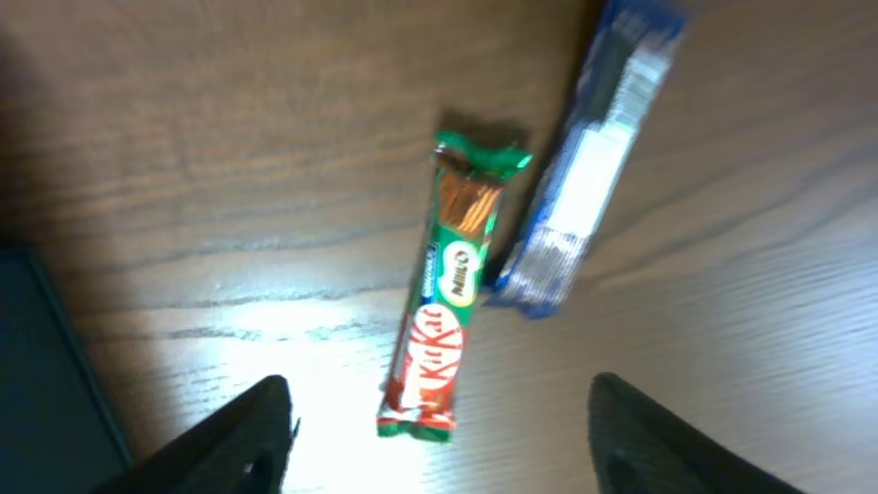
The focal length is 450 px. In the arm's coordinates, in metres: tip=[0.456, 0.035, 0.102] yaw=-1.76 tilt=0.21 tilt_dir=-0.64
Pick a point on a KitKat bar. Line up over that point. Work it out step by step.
KitKat bar: at (446, 309)
Spot straight below the gripper: (413, 264)
Error right in the picture ~ 0.013 m
Error up in the picture ~ -0.015 m
Picture right, in the arm's axes = (cos(yaw), sin(yaw)) = (cos(-1.76), sin(-1.76)) = (-0.188, -0.982)
Picture up, in the arm's axes = (-sin(yaw), cos(yaw)) = (0.982, -0.188)
Move = error right * picture right + error up * picture up = 0.013 * (-0.188, -0.982) + (-0.015) * (0.982, -0.188) = (-0.017, -0.010) m
Goal = tip + move = (0.456, 0.035) + (-0.017, -0.010) = (0.439, 0.025) m
Length of the move = sqrt((-0.017)**2 + (-0.010)**2) = 0.01972 m
Lined up to begin with (within 0.02 m)? 0.01972 < 0.02, so yes
